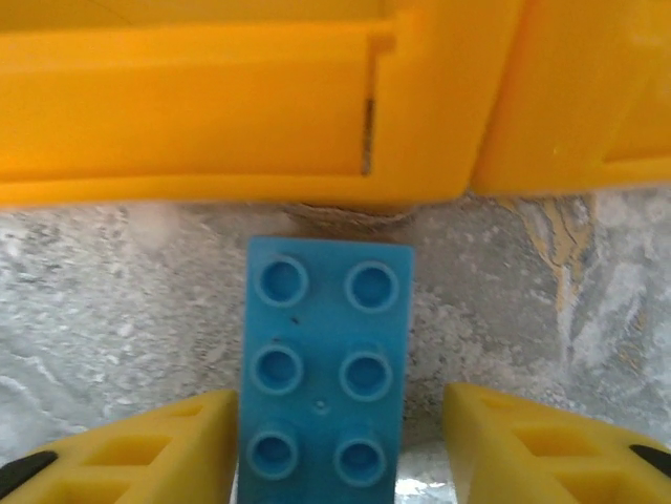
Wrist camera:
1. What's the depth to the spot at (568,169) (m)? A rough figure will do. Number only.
0.06
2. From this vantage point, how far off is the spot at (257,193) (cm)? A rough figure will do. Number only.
7
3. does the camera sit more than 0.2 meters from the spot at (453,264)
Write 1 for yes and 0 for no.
0
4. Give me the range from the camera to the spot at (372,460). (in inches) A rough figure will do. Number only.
3
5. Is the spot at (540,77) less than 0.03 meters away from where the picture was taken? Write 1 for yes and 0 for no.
0
